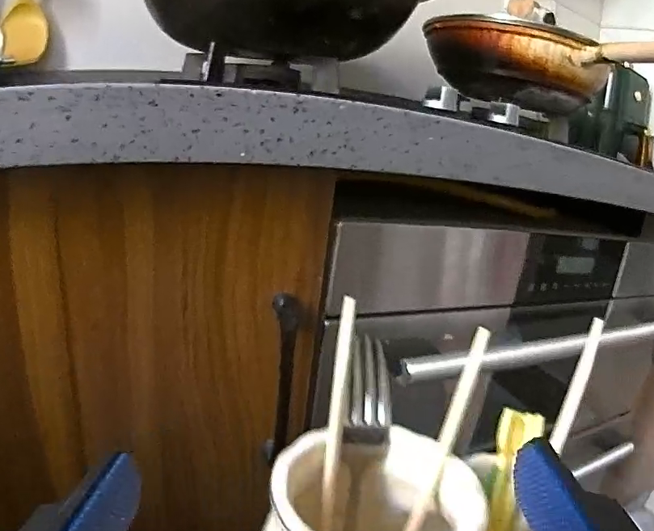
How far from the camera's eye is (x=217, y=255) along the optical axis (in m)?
0.320

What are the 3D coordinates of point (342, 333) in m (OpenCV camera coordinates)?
(0.006, 0.028, 0.203)

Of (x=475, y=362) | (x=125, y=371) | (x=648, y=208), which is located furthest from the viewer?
(x=648, y=208)

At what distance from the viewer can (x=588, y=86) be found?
2.119ft

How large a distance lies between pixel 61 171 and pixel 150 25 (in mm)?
593

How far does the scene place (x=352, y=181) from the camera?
0.435 m

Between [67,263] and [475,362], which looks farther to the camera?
[67,263]

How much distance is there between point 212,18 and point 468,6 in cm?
71.5

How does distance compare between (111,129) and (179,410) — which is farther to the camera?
(179,410)

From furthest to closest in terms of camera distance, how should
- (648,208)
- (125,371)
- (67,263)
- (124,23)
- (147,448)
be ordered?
1. (124,23)
2. (648,208)
3. (147,448)
4. (125,371)
5. (67,263)

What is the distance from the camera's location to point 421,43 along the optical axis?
93.9 cm

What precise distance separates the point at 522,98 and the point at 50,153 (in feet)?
2.137

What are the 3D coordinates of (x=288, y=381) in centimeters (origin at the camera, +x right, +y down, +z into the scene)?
(-2.8, 8.3, 34.9)

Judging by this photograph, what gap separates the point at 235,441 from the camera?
0.373m

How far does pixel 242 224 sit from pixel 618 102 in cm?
102.3

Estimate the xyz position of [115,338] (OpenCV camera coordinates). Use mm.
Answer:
(-140, 46, 306)

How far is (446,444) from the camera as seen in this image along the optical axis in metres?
0.194

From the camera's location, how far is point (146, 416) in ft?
1.094

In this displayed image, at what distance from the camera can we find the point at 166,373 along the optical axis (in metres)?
0.331

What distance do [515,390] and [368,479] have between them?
36.4 cm

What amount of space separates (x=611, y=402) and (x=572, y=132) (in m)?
0.651

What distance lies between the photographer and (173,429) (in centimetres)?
34.6
